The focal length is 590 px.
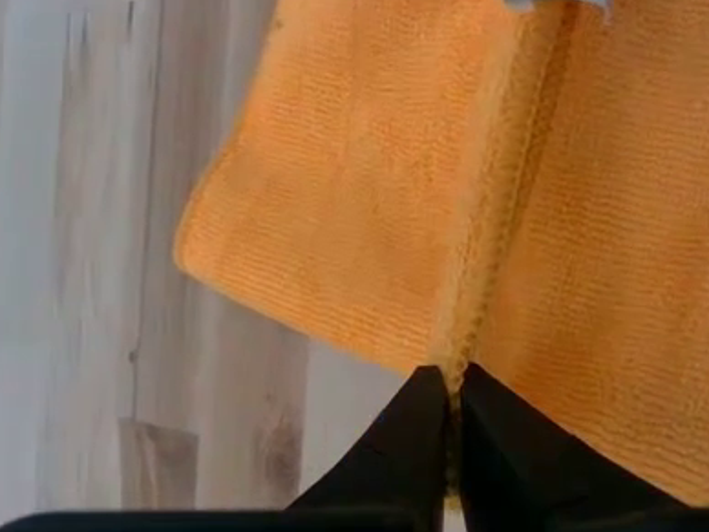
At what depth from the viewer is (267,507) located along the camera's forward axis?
198 mm

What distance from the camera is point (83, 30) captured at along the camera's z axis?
0.251m

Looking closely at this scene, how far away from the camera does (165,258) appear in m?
0.224

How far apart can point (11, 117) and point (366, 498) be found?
0.904 ft

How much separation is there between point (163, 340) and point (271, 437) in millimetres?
58

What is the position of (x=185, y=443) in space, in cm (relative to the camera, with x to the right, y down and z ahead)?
(-6.1, 6.5, 21.6)

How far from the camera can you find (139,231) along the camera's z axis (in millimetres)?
231

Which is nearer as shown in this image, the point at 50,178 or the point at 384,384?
the point at 384,384

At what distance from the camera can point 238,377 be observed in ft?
0.675

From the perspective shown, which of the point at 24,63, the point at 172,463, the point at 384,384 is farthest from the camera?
the point at 24,63

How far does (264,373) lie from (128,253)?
0.252 ft

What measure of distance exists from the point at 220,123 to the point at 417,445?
0.556 feet

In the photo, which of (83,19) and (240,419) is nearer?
(240,419)

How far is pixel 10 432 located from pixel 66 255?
85 mm

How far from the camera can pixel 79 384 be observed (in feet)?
0.799

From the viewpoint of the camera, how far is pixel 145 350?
227 millimetres

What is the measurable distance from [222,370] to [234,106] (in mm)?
92

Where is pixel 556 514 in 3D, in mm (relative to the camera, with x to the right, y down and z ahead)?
(19, 24, 55)

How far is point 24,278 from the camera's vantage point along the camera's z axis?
262mm

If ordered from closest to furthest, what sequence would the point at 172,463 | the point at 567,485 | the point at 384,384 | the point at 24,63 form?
the point at 567,485
the point at 384,384
the point at 172,463
the point at 24,63

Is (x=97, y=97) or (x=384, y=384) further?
(x=97, y=97)

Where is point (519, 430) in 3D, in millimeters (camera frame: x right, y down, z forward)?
(21, 21, 75)

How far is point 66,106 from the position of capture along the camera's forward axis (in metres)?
0.254
